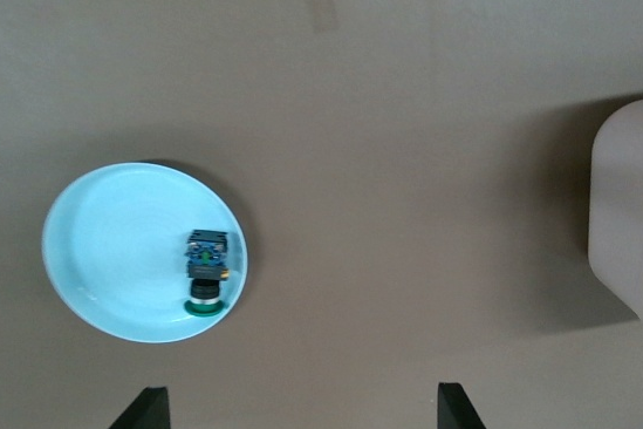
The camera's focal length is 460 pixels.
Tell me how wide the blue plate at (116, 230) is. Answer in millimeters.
186

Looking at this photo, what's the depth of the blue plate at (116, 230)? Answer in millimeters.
433

